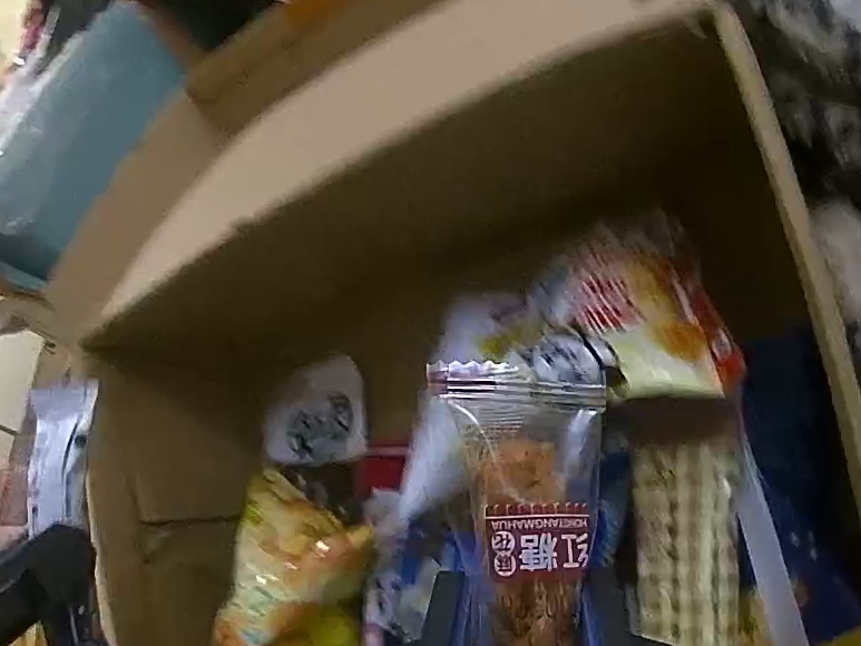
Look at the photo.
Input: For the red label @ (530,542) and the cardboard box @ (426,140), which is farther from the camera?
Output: The cardboard box.
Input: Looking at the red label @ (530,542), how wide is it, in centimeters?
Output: About 1.8 centimeters.
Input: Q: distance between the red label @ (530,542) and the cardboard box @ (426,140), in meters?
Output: About 0.113 meters.
